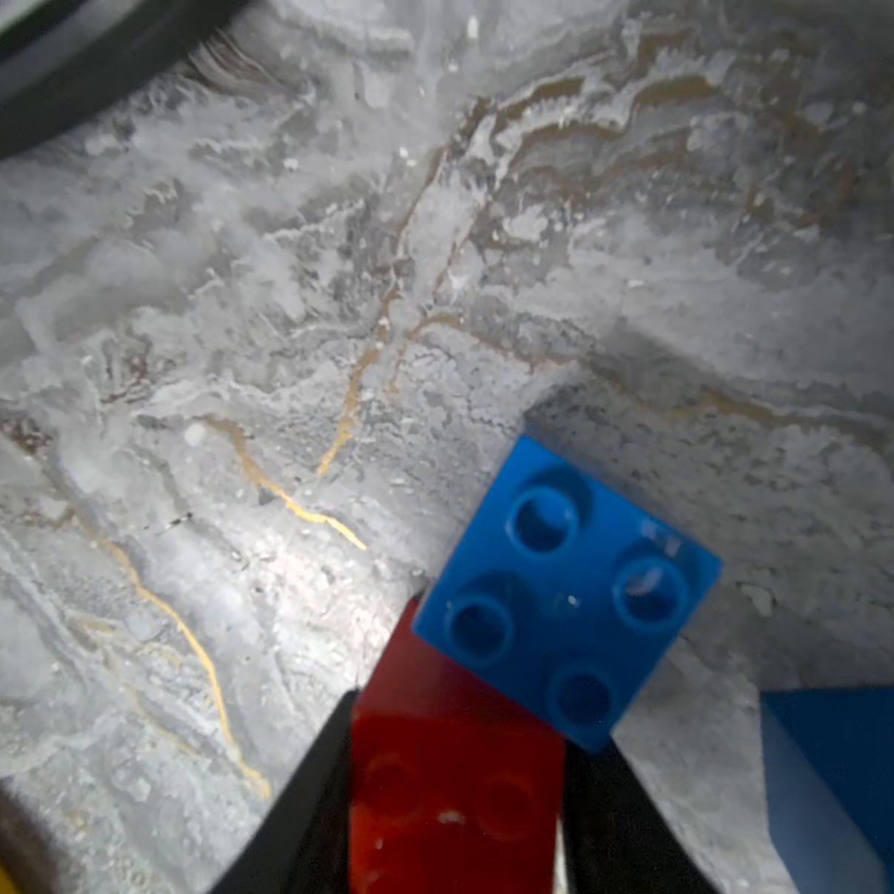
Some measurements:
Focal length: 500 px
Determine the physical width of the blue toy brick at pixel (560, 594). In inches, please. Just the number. 1.2
